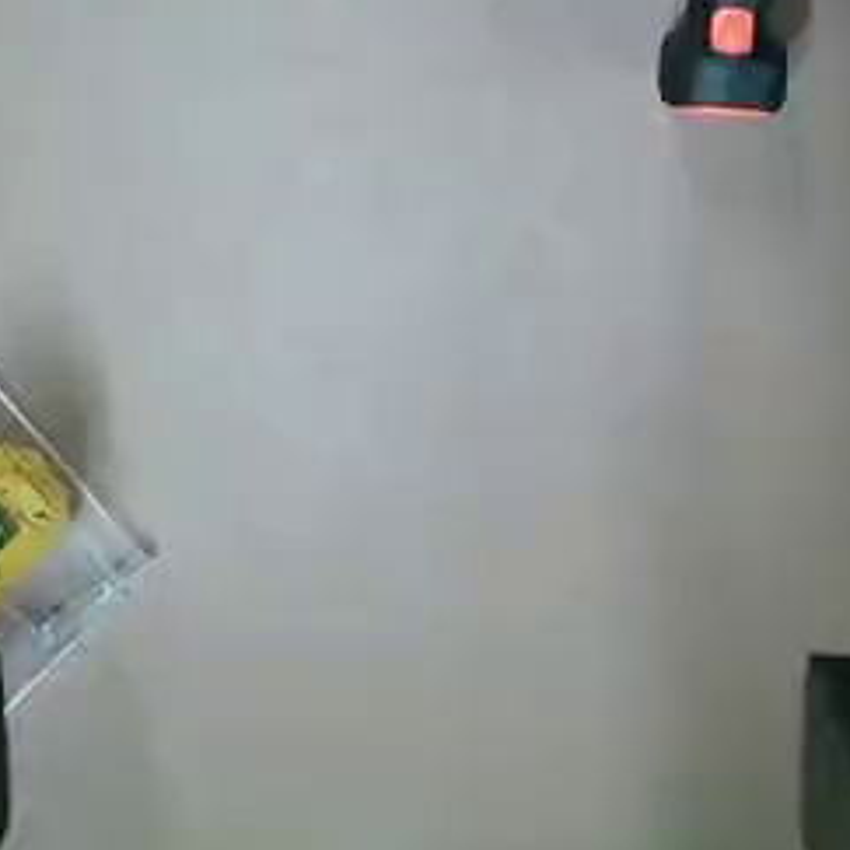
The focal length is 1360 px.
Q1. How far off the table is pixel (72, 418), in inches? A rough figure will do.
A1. 0 inches.

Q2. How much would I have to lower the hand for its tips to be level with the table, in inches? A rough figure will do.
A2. 17 inches.

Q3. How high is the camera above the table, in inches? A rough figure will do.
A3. 23 inches.

